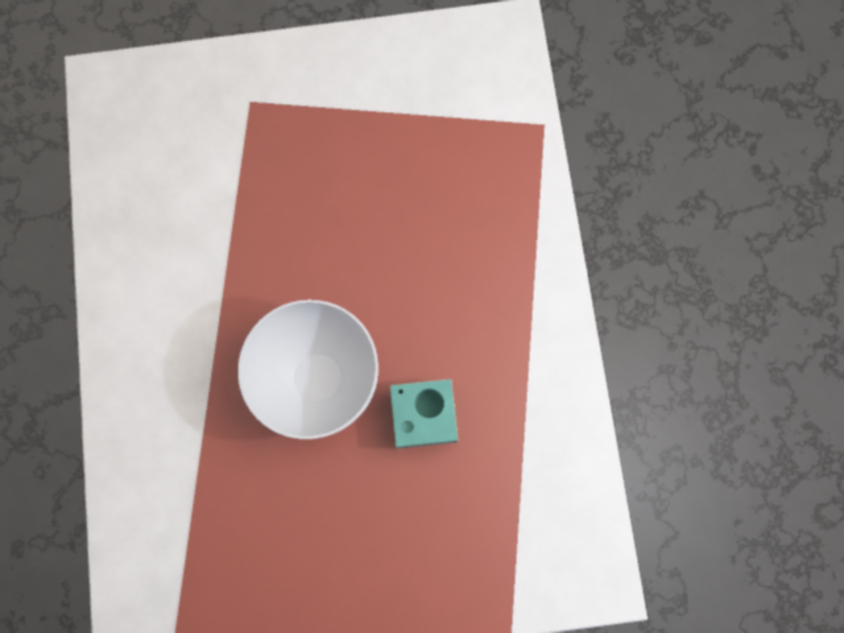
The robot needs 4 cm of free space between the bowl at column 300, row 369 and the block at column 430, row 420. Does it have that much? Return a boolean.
False
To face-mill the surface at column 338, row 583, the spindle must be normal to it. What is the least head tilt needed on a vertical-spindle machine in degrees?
0
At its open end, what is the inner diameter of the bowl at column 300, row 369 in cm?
15
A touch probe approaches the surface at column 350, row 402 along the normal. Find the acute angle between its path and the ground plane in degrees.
41
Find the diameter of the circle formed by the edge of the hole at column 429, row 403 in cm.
3
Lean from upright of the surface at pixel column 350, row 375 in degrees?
51
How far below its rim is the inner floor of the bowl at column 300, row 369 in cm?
8
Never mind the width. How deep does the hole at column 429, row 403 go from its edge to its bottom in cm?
4
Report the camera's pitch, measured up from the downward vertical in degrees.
12
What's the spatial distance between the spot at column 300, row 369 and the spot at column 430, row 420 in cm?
17
